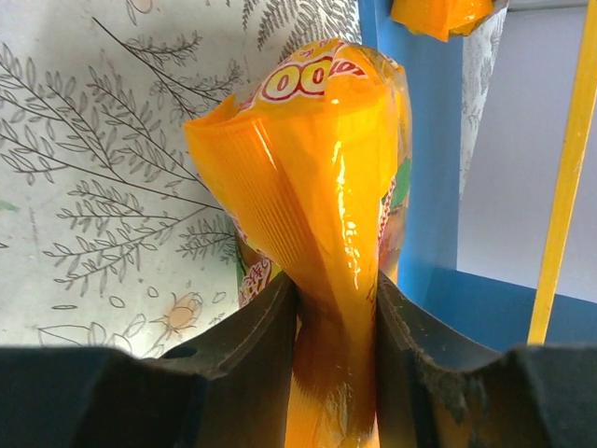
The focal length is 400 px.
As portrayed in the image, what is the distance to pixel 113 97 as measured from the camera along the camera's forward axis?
0.476ft

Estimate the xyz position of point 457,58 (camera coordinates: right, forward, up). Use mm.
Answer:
(167, 411, 174)

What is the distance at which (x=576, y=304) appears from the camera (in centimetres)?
48.1

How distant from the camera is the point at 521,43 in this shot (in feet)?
2.094

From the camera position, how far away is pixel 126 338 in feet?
0.545

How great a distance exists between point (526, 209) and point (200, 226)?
567mm

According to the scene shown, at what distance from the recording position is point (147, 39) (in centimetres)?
15.1

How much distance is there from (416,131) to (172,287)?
0.852ft

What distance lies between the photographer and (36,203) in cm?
13.2

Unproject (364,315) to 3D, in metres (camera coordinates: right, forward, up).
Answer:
(0.019, 0.112, -0.026)

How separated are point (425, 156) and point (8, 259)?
34.1 cm

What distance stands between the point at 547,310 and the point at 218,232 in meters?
0.265

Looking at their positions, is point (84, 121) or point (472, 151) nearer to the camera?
point (84, 121)

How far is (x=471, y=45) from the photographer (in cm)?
48.2

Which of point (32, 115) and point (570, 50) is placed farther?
point (570, 50)

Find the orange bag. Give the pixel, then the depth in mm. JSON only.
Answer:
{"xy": [336, 187], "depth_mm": 100}

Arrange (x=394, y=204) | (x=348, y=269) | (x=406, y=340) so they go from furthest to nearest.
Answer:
(x=394, y=204)
(x=348, y=269)
(x=406, y=340)

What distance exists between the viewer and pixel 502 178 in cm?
61.1
